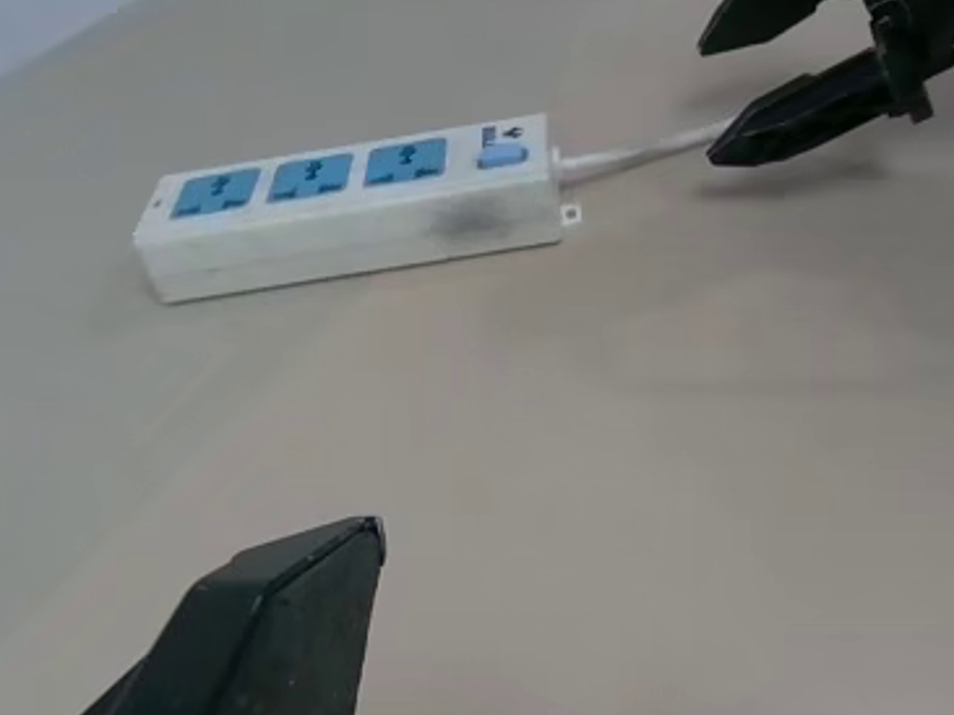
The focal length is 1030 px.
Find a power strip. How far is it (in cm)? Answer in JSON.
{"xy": [324, 212], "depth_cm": 39.2}
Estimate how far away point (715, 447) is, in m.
0.323
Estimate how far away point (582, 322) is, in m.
0.376
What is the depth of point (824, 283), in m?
0.374
